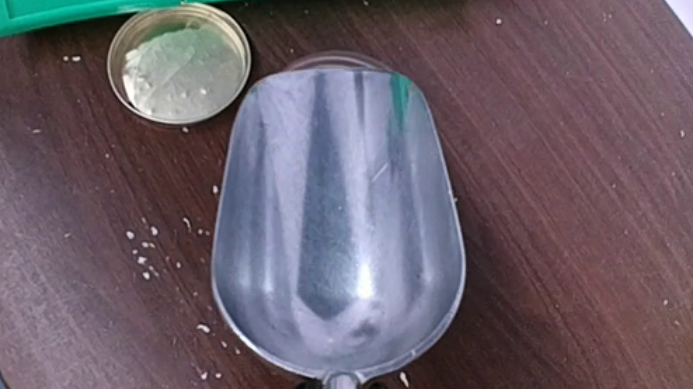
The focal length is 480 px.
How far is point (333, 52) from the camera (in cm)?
30.4
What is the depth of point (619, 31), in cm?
40.3
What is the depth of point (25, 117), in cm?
23.9
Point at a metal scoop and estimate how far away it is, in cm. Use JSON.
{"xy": [337, 259], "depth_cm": 11.2}
